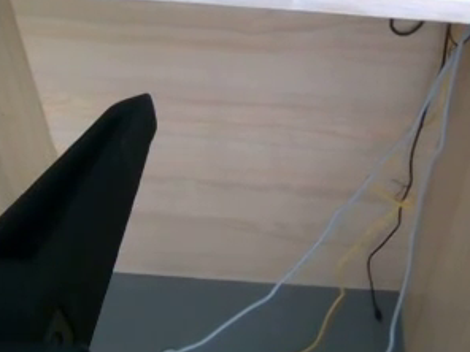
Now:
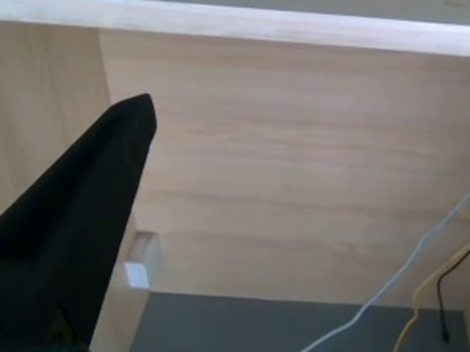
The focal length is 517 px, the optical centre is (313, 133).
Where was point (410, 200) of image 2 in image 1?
[331, 178]
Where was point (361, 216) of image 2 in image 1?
[285, 194]
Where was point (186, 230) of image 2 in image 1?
hidden
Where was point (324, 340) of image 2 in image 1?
[256, 315]
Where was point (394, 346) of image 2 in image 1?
[324, 323]
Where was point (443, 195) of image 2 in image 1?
[363, 174]
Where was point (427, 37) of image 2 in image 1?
out of view
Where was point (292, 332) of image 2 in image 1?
[226, 308]
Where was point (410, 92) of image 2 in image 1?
[317, 70]
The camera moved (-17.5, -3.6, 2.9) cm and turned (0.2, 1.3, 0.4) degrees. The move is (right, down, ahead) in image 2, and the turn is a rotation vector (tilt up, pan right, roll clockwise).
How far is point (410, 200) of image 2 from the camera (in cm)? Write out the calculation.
Same point in image 1: (331, 178)
Lens distortion: small
With the camera's turn undone = (331, 178) rotated by (-0.2, -1.3, -0.4) degrees = (320, 180)
Disparity in x = 320 - 410 = -90 px
Pixels from centre = 320 - 313 = 7 px
Depth = (focal length × move right - pixels from centre × move ahead) / disparity = (517 × (-17.5) - 7 × 2.9) / (-90) = (-9047.5 - 20.3) / (-90) = -9067.8 / (-90) = 100.8 cm
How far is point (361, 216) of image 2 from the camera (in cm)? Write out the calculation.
Same point in image 1: (285, 194)
Lens distortion: small
With the camera's turn undone = (285, 194) rotated by (-0.2, -1.3, -0.4) degrees = (274, 196)
Disparity in x = 274 - 361 = -87 px
Pixels from centre = 274 - 313 = -39 px
Depth = (focal length × move right - pixels from centre × move ahead) / disparity = (517 × (-17.5) - (-39) × 2.9) / (-87) = (-9047.5 - (-113.1)) / (-87) = -8934.4 / (-87) = 102.7 cm
